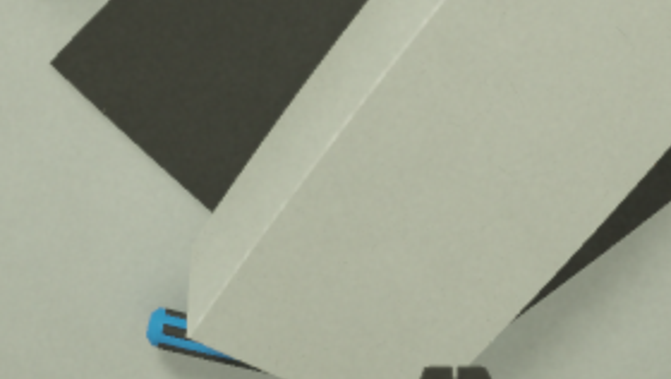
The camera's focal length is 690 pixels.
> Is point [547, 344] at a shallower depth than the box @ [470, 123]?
Nope
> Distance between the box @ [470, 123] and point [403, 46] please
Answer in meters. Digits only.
0.031
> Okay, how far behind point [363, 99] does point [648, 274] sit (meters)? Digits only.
0.124
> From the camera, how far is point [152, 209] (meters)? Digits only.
0.262
